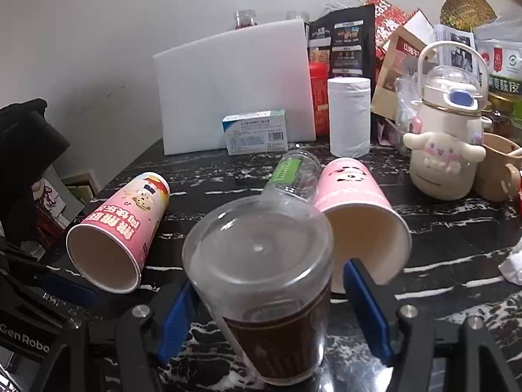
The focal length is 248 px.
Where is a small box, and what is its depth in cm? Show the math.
Pixel: (255, 132)
Endpoints: (224, 136), (286, 130)
Apparent size = sqrt((286 - 224)**2 + (136 - 130)**2) = 62 px
Physical size ~ 12.0 cm
Distance from the camera = focal length * physical size / apparent size = 248 * 12.0 / 62 = 48.0 cm
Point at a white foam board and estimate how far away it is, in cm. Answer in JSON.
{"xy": [231, 86], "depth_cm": 46.5}
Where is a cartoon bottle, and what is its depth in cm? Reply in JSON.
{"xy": [445, 142], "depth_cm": 21.8}
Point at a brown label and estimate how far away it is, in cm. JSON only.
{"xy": [282, 343], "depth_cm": 8.9}
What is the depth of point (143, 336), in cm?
6.4
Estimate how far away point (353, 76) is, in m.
0.432
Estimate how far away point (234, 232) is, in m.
0.095
